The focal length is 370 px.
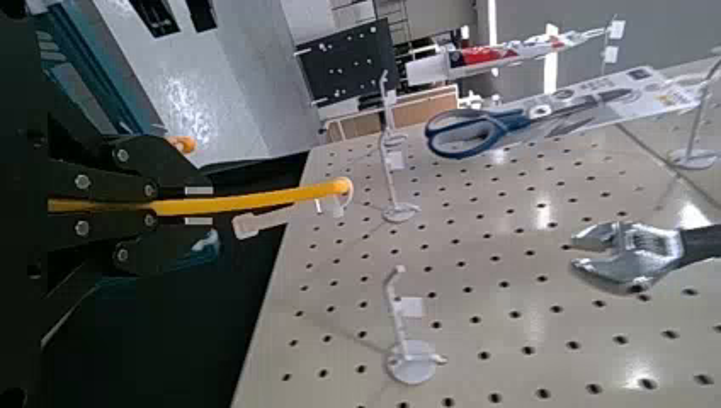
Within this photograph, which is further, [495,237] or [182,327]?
[182,327]

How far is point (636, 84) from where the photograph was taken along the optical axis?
0.312m

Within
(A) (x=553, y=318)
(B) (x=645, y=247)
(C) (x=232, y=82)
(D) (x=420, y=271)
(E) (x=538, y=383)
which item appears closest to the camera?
(B) (x=645, y=247)

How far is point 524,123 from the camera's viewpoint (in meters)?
0.313

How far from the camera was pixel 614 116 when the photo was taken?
291 mm

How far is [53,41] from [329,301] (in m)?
0.343

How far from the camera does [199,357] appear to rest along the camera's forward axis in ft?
1.081

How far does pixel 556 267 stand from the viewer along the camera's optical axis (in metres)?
0.291

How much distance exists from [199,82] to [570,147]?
96.74 inches

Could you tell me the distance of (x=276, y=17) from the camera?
425.1cm

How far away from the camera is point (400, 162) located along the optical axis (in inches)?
14.13

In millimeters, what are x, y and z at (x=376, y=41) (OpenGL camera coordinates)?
(163, 1869, -4149)

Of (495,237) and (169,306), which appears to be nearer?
(495,237)

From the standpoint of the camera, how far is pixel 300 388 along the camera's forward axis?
26.3cm

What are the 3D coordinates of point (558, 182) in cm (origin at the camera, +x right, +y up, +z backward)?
(20.0, 2.4, -37.2)

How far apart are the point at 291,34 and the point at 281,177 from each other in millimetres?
4437

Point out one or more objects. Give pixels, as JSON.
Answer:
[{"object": "yellow roller", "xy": [255, 198]}]

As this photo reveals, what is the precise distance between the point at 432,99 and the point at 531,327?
462.3cm
